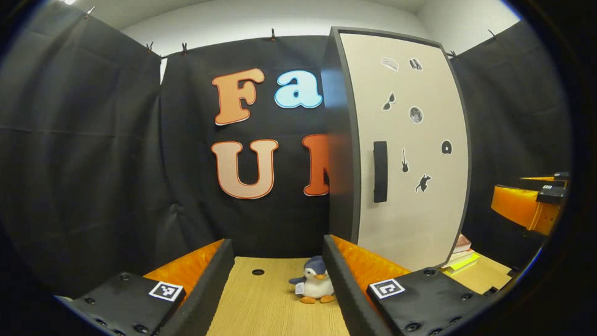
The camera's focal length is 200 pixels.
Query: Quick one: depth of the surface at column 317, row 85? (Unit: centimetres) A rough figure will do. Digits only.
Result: 93
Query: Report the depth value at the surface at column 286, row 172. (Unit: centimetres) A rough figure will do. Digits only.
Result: 96
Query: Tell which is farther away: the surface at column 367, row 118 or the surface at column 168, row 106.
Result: surface at column 168, row 106
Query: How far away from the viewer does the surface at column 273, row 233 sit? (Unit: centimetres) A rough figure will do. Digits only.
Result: 99
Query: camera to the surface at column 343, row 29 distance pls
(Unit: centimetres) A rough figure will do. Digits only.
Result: 41
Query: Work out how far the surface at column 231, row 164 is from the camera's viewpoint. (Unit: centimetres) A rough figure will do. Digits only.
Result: 95
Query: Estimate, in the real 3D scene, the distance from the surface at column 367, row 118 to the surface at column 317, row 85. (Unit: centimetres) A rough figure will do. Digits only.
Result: 62
